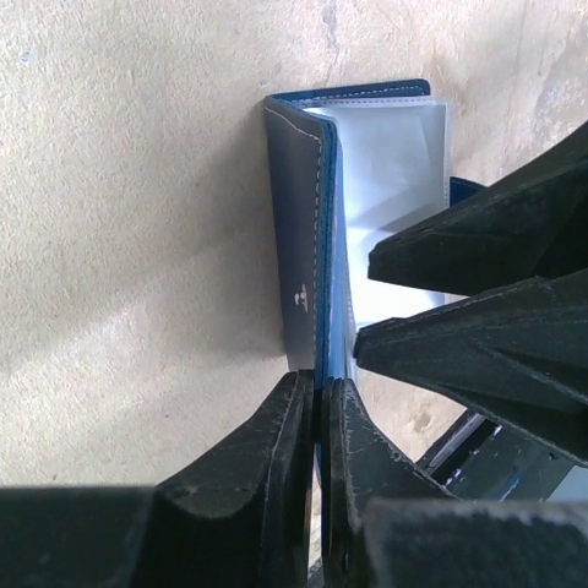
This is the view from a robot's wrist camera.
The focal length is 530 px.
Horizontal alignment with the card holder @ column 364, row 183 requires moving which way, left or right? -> right
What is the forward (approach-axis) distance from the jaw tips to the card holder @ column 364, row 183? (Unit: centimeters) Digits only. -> 9
